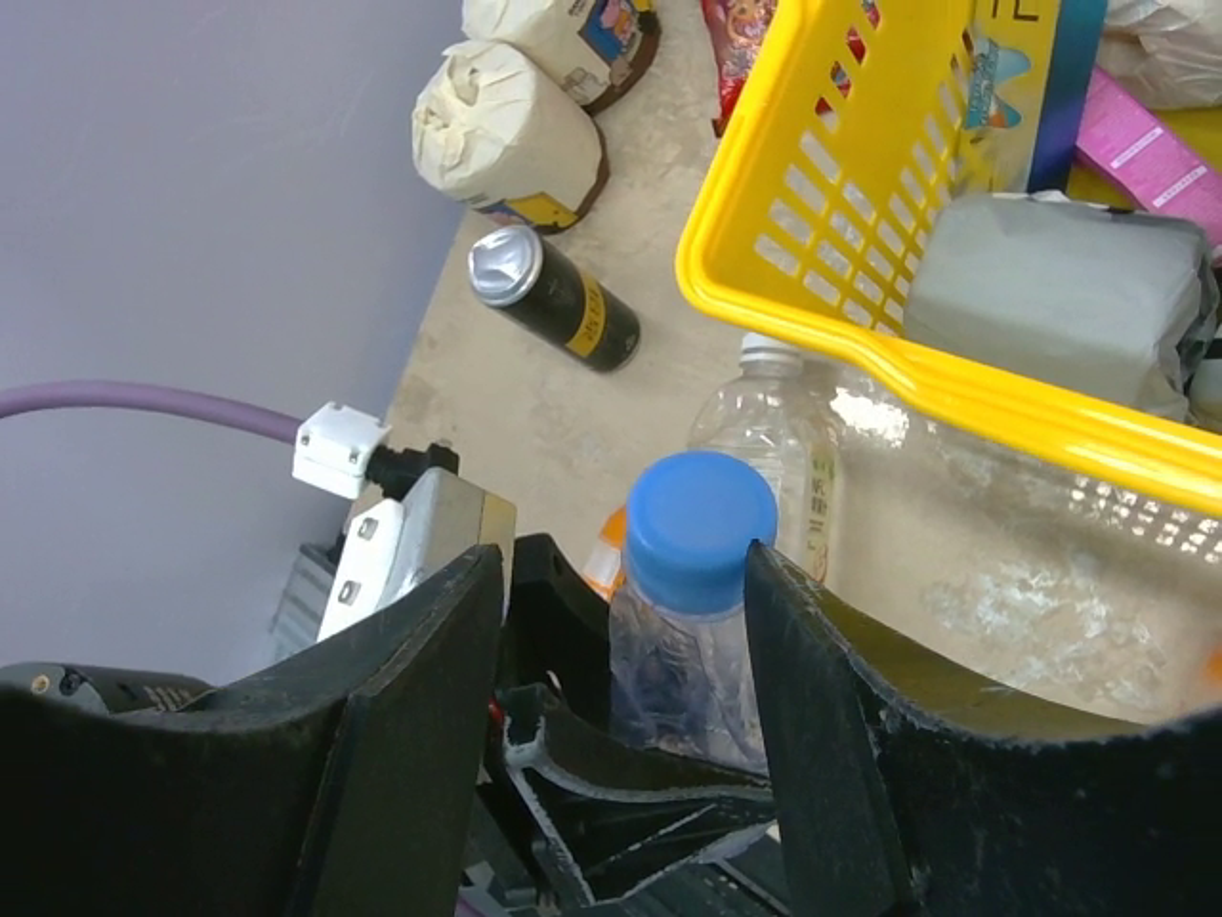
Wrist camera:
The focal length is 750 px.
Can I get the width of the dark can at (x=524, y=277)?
5.1cm

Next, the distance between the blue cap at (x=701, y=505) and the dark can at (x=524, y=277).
33.9cm

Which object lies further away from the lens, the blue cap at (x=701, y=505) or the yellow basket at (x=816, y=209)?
The yellow basket

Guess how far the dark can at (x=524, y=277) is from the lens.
46.1cm

